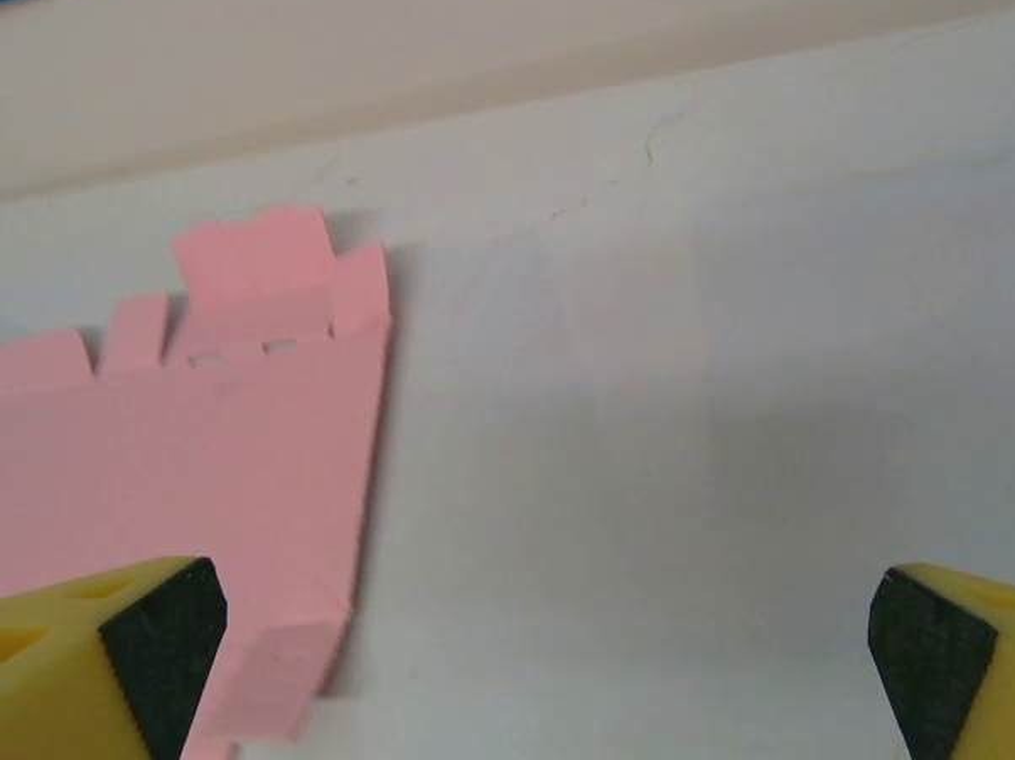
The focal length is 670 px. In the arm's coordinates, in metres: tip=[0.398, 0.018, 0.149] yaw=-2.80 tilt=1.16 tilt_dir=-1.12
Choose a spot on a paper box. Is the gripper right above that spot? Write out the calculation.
Paper box: at (204, 459)
Going straight down, the gripper lands at: (646, 750)
Gap right in the picture ≈ -0.196 m
Gap up in the picture ≈ 0.124 m
Picture right, in the arm's axes = (cos(yaw), sin(yaw)) = (cos(-2.80), sin(-2.80)) = (-0.942, -0.335)
Picture up, in the arm's axes = (-sin(yaw), cos(yaw)) = (0.335, -0.942)
Move = gap right × picture right + gap up × picture up = -0.196 × (-0.942, -0.335) + 0.124 × (0.335, -0.942) = (0.226, -0.051) m
Target = tip + move = (0.398, 0.018) + (0.226, -0.051) = (0.624, -0.033) m
Distance to move = √(0.226² + (-0.051)²) = 0.232 m
Lined up (within 0.02 m)? 0.232 ≥ 0.02, so no
